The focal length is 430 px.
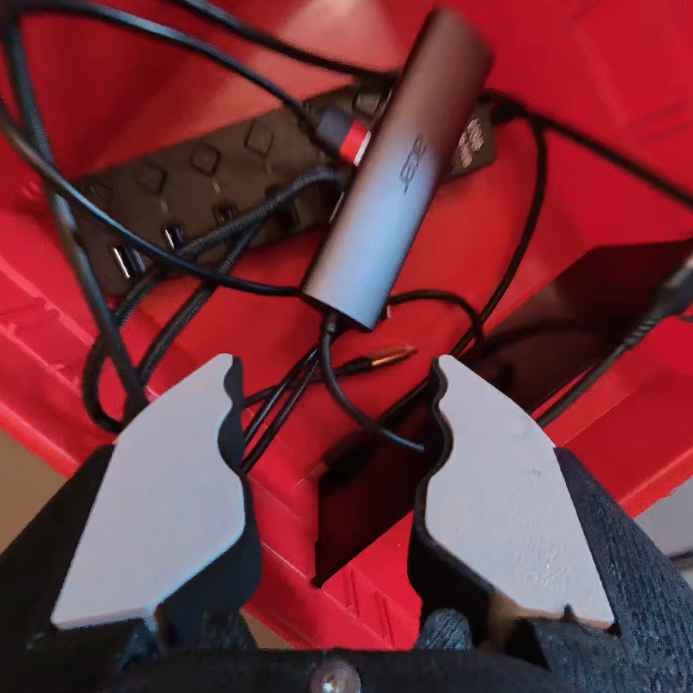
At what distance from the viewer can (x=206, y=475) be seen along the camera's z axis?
0.264 feet

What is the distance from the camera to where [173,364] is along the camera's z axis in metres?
0.19

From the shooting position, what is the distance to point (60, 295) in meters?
0.16

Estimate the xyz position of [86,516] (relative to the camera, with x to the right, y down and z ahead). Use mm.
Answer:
(-45, 29, 71)

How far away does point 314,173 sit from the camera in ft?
0.47

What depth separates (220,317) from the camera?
0.21 m

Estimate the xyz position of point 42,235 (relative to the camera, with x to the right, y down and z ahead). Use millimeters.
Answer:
(-124, -44, 178)

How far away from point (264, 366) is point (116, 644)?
16.4cm

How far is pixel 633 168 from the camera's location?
16.3 cm

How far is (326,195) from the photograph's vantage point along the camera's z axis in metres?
0.18

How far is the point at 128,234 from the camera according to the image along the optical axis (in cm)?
9.6

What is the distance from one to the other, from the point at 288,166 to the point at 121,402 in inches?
4.28

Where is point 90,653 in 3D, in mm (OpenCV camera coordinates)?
(-33, 40, 51)

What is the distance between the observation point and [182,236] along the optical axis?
0.588ft
